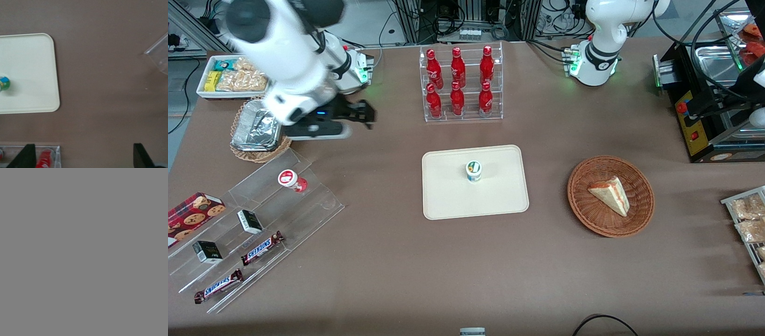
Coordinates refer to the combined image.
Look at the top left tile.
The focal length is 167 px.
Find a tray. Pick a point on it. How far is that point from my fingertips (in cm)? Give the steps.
Where the fingertips would meet: pixel (85, 144), depth ≈ 15.5 cm
Tray: pixel (29, 65), depth ≈ 56.1 cm
Forward = object depth − fingertip depth = 56.1 − 15.5 = 40.6 cm
Right of the fingertips ≈ -21.4 cm
Down from the fingertips ≈ -12.7 cm
Straight-line distance = √(forward² + right² + down²) = √(40.6² + (-21.4)² + (-12.7)²) = 47.6 cm
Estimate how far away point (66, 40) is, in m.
0.543
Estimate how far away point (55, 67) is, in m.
0.560
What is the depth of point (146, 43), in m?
0.541
